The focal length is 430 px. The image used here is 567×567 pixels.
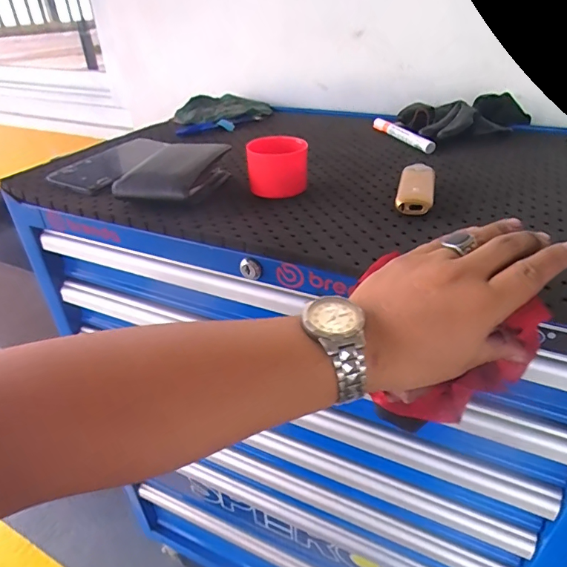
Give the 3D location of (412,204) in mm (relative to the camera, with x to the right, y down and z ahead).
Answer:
(121, -74, 408)

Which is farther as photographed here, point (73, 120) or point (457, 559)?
point (73, 120)

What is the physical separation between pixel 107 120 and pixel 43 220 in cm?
73.4

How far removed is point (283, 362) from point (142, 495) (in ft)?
2.413

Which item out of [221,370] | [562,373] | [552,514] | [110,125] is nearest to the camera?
[221,370]

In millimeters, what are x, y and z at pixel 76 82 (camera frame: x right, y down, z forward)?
(-551, -537, 1159)

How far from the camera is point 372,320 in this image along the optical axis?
0.926ft

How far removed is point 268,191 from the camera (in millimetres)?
457

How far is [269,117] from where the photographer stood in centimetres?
71.8

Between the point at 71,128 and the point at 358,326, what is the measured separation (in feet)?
3.949

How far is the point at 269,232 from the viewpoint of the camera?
39.5 centimetres

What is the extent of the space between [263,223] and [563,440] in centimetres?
31.6

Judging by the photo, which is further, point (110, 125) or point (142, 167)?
point (110, 125)

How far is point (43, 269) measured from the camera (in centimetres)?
58.2

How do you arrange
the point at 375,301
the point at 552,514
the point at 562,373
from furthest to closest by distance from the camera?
the point at 552,514 → the point at 562,373 → the point at 375,301

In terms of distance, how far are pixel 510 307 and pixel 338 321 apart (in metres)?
0.108

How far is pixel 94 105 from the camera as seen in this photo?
1.133m

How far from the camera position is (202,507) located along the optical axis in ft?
2.569

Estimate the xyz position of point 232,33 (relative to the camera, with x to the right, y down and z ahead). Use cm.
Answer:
(-13.9, -68.5, 118.9)

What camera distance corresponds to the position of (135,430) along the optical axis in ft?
0.777

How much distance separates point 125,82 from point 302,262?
3.212 ft

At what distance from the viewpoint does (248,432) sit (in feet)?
0.891
